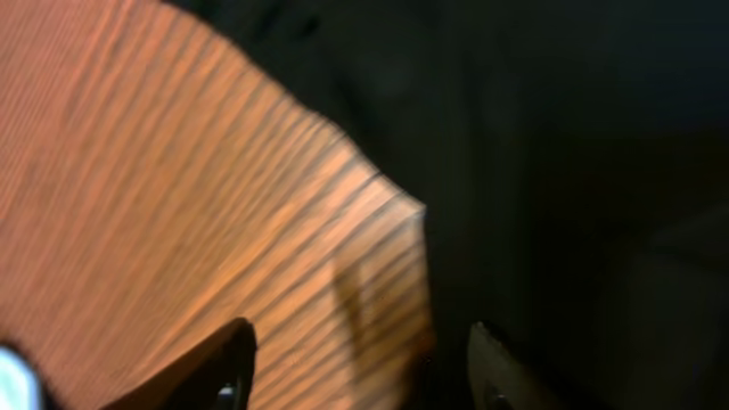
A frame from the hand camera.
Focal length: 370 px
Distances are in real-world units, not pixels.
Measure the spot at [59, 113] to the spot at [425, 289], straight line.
19.4 cm
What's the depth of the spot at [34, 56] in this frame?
18.5 cm
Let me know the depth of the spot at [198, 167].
15.1 cm
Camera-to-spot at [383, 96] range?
12.2 cm
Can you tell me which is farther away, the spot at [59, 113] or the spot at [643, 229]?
The spot at [59, 113]
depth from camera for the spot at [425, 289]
12.1 cm
